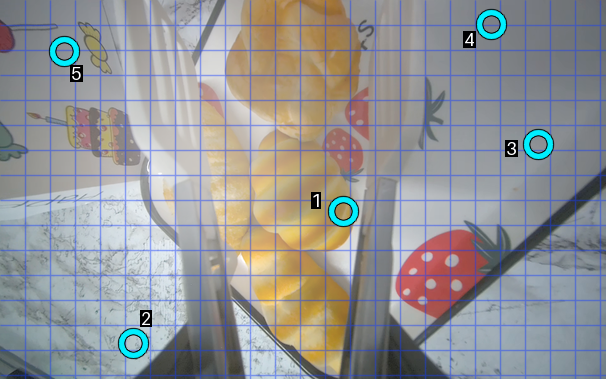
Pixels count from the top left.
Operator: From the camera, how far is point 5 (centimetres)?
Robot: In camera coordinates, point 5 has a depth of 16.8 cm.
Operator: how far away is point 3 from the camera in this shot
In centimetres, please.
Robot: The estimated depth of point 3 from the camera is 13.3 cm.
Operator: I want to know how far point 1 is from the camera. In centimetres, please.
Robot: The distance from the camera to point 1 is 14.1 cm.
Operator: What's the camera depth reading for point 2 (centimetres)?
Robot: Point 2 sits 25.9 cm from the camera.
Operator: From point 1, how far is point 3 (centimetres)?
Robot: The straight-line distance between point 1 and point 3 is 12.8 cm.
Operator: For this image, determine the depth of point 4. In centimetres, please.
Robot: Looking through the camera, point 4 is about 13.2 cm away.
